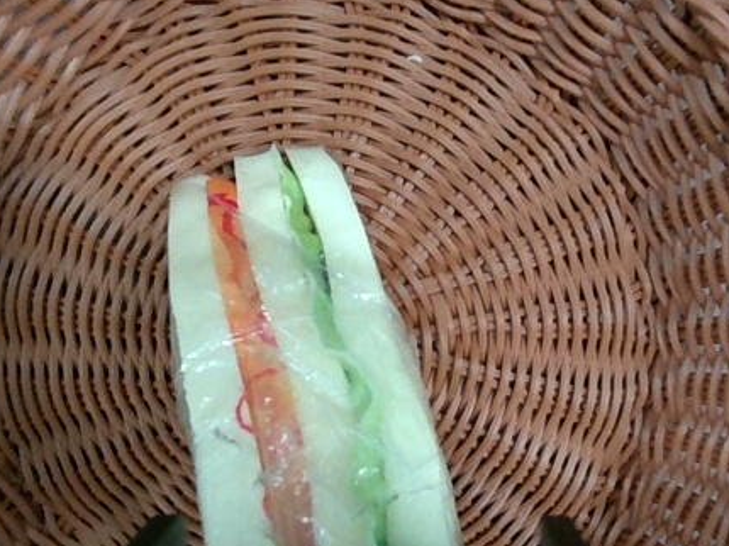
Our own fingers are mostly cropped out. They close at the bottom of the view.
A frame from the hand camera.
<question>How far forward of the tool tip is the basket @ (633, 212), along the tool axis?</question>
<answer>57 mm forward.</answer>
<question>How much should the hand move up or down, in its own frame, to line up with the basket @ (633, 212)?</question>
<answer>79 mm up.</answer>
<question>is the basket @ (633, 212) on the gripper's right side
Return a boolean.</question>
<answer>true</answer>
